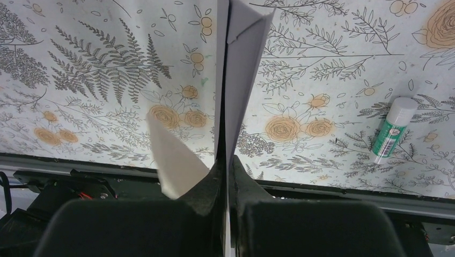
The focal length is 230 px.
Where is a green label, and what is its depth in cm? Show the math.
Position in the image: (390, 133)
Edge pixels: (379, 135), (396, 143)
Size in the image = √((396 − 379)² + (143 − 135)²) = 19 px
Real size ≈ 1.9 cm
Depth = focal length × real size / size in the image = 230 × 1.9 / 19 = 23.0 cm
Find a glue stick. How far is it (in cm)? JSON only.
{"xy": [403, 108], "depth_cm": 21.5}
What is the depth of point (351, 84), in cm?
22.4
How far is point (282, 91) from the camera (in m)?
0.24
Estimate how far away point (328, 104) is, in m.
0.24
